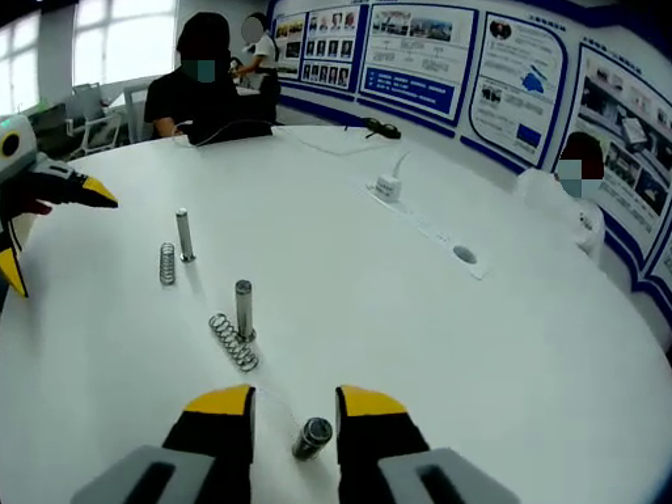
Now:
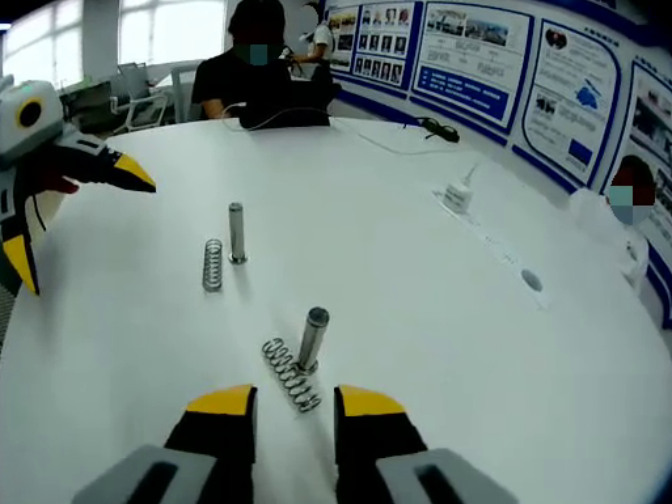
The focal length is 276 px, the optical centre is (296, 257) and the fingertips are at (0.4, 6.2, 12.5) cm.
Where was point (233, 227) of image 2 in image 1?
[181, 230]
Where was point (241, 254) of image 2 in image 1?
[190, 253]
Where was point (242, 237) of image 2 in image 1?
[190, 238]
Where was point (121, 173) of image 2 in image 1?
[88, 193]
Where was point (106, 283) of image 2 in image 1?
[83, 287]
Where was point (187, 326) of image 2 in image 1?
[150, 315]
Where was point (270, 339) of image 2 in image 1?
[214, 315]
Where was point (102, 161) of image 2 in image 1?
[72, 184]
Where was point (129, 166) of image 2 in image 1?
[94, 187]
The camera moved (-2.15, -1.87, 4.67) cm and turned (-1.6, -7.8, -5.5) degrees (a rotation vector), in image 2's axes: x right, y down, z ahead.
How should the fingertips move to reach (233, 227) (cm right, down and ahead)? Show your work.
Same point in image 1: (181, 230)
Lens distortion: too large to triangulate
Estimated depth ≈ 21.9 cm
Right of the camera ≈ -5.1 cm
Down from the camera ≈ -2.5 cm
Offset = (right, down, depth) - fingertips = (-5.1, -2.5, 21.9) - (0.4, 6.2, 12.5) = (-5.5, -8.7, 9.4) cm
Would closing now pinch that exact spot? no
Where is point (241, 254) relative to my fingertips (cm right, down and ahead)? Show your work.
Same point in image 1: (190, 253)
Lens distortion: too large to triangulate
Estimated depth ≈ 24.0 cm
Right of the camera = (x - centre x) * depth / focal length = (241 - 296) * 24.0 / 276 = -4.8 cm
Down from the camera = (y - centre y) * depth / focal length = (254 - 257) * 24.0 / 276 = -0.3 cm
Offset = (right, down, depth) - fingertips = (-4.8, -0.3, 24.0) - (0.4, 6.2, 12.5) = (-5.2, -6.5, 11.5) cm
Would closing now pinch that exact spot? no
